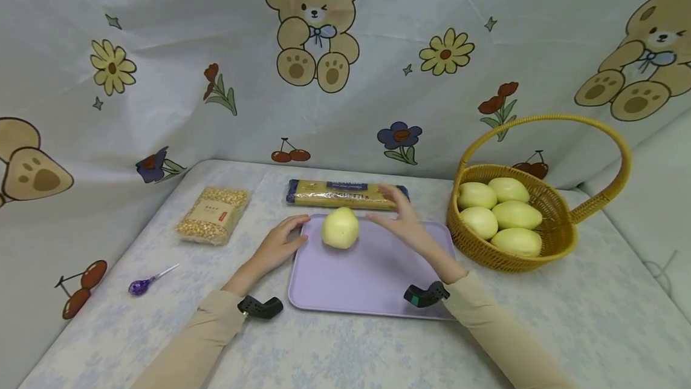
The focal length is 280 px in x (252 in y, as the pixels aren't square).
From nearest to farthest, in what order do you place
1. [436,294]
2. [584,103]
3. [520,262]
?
[436,294] → [520,262] → [584,103]

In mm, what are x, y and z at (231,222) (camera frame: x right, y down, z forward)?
(-229, 62, 571)

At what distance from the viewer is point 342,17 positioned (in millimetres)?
498

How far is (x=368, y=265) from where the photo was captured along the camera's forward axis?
0.528 meters

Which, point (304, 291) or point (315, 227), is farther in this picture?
point (315, 227)

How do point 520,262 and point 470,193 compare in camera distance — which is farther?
point 470,193

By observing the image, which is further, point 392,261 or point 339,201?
point 339,201

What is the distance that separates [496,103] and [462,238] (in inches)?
12.36

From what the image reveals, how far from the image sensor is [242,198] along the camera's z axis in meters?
0.598

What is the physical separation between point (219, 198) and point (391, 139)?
0.399m

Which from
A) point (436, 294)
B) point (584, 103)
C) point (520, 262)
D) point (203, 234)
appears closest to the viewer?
point (436, 294)

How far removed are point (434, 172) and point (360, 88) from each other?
322mm

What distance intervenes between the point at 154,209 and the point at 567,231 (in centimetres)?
82.1

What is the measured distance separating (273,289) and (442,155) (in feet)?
1.642

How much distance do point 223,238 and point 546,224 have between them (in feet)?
2.147

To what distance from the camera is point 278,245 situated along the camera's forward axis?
1.678ft

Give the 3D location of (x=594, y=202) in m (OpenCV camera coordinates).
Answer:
(0.437, 0.016, 0.499)

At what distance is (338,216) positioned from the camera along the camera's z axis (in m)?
0.522

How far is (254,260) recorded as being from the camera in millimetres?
489

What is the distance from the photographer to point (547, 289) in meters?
0.517

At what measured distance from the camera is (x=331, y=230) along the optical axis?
0.513 m

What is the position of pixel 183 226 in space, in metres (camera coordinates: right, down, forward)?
(-0.303, 0.067, 0.533)

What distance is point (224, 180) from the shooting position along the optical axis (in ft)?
2.280
